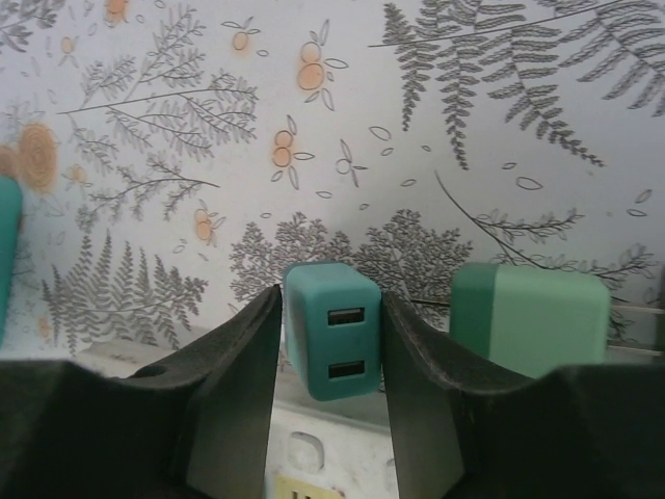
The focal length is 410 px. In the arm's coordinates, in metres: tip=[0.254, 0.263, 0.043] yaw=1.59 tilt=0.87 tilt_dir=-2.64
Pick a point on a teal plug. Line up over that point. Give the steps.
Teal plug: at (334, 301)
Spot straight below the gripper: (329, 300)
Offset right in the picture: about 0.011 m
Offset up in the picture: about 0.006 m
Picture right, in the arm's axes = (cos(yaw), sin(yaw)) = (cos(1.59), sin(1.59)) = (-0.019, 1.000)
Picture up, in the arm's axes = (-sin(yaw), cos(yaw)) = (-1.000, -0.019)
Move = offset right * picture right + offset up * picture up = 0.011 * (-0.019, 1.000) + 0.006 * (-1.000, -0.019) = (-0.006, 0.011) m
Goal = tip + move = (0.254, 0.263) + (-0.006, 0.011) = (0.248, 0.274) m
Length of the move = sqrt((-0.006)^2 + 0.011^2) = 0.013 m
Already lined up (within 0.02 m)? 0.013 < 0.02, so yes
